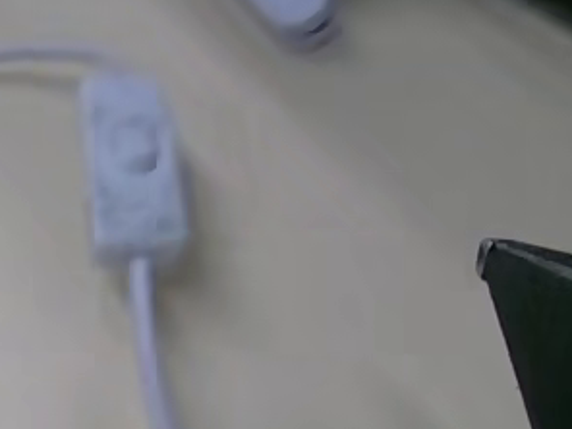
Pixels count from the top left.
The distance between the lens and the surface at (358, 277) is 9 in.
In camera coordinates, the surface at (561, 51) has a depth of 12 in.
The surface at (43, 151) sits 9 in from the camera.
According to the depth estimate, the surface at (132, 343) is 8 in from the camera.
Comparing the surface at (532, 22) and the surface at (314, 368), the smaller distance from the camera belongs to the surface at (314, 368).
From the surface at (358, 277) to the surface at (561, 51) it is 5 in.
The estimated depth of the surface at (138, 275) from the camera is 8 in.
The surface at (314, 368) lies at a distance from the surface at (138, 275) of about 2 in.
